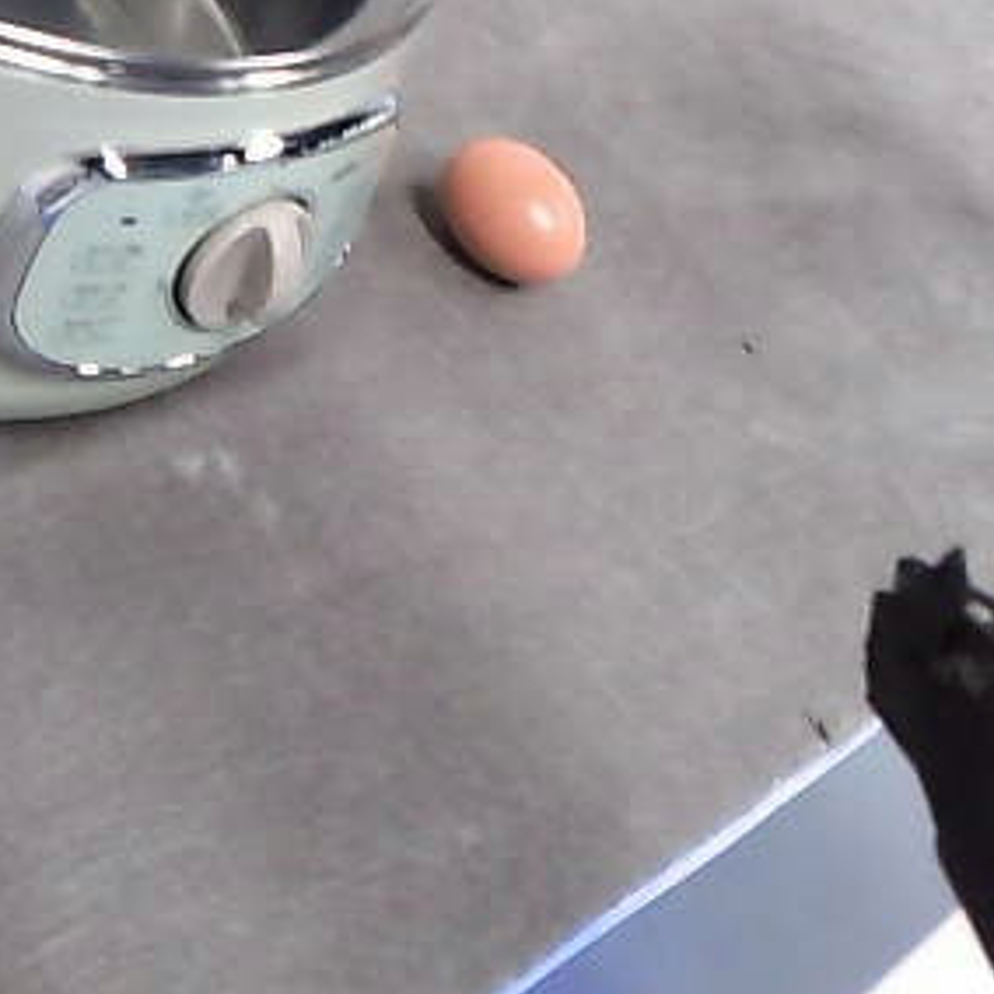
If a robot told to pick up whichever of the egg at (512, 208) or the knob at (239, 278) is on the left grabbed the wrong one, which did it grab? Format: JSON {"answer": "the egg"}
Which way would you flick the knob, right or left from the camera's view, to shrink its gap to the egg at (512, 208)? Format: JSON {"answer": "right"}
